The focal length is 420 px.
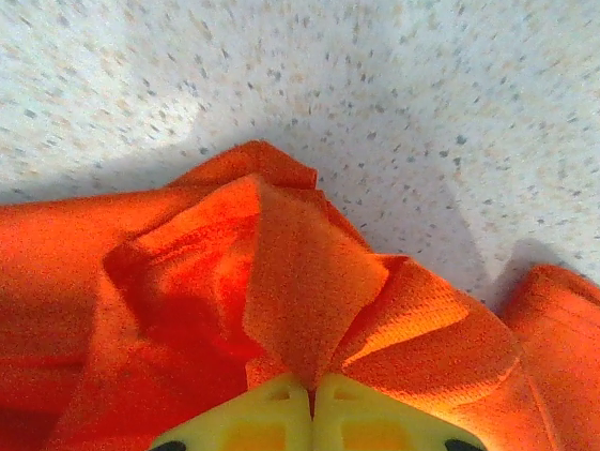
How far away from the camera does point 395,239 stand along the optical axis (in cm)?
18.4

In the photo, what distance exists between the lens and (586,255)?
0.184 m

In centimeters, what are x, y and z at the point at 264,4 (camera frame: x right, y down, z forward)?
(-1.4, -9.0, 17.4)

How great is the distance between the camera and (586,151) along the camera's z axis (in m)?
0.180

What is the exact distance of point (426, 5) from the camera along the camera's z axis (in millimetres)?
173

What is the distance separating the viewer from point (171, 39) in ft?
0.574

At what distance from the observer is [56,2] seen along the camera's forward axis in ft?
0.569

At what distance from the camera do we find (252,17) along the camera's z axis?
0.571 ft

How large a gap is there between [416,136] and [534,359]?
0.361 feet

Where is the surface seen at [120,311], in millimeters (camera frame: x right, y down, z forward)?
(-76, 36, 177)

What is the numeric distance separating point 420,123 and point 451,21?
1.69 inches

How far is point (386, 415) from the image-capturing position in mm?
70

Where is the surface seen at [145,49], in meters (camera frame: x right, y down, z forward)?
(-0.064, -0.072, 0.175)

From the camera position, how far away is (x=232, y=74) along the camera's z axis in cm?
17.6

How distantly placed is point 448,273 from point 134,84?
15.8 cm

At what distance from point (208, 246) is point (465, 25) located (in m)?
0.141

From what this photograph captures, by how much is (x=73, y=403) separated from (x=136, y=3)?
0.169m

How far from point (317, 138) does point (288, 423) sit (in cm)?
13.1
